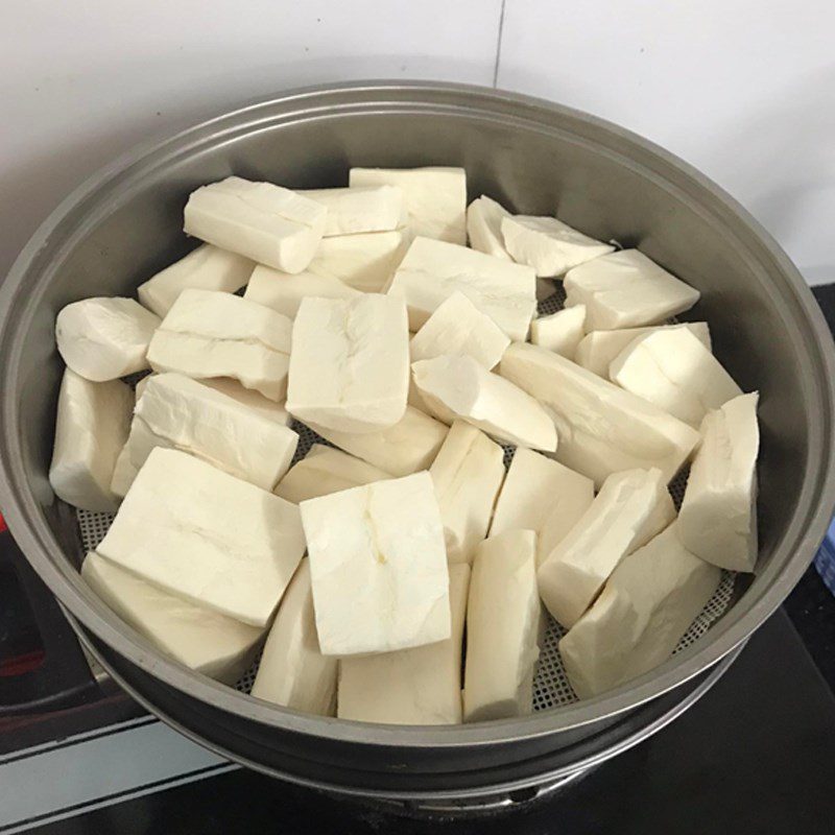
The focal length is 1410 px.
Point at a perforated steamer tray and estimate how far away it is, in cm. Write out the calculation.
Pixel: (551, 663)
Edge pixels: (76, 511), (723, 611)
Apparent size = √((723 − 76)² + (611 − 511)²) = 655 px
True size ≈ 25.3 cm
Depth = focal length × true size ÷ apparent size = 1410 × 25.3 ÷ 655 = 54.5 cm
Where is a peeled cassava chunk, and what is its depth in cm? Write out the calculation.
Pixel: (207, 535)
Edge pixels: (125, 498), (290, 575)
Apparent size = √((290 − 125)² + (575 − 498)²) = 182 px
True size ≈ 6.6 cm
Depth = focal length × true size ÷ apparent size = 1410 × 6.6 ÷ 182 = 51.1 cm
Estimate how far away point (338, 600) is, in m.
0.492
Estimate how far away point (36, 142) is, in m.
0.588
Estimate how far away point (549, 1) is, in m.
0.577
